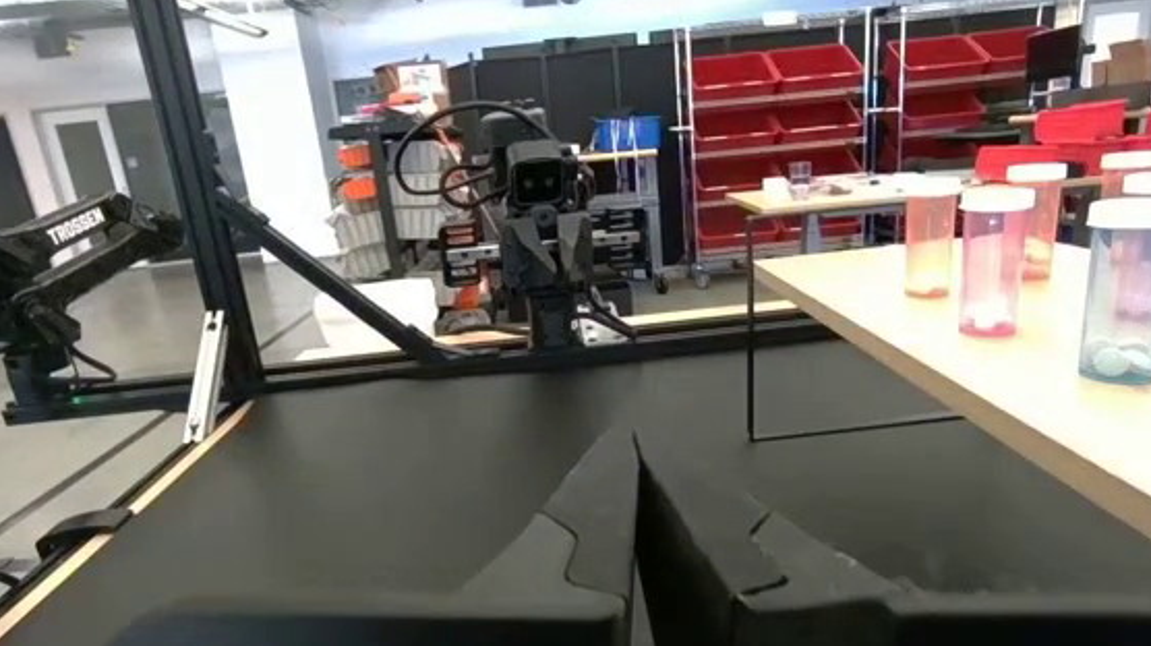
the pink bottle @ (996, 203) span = 6 cm
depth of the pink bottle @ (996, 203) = 28 cm
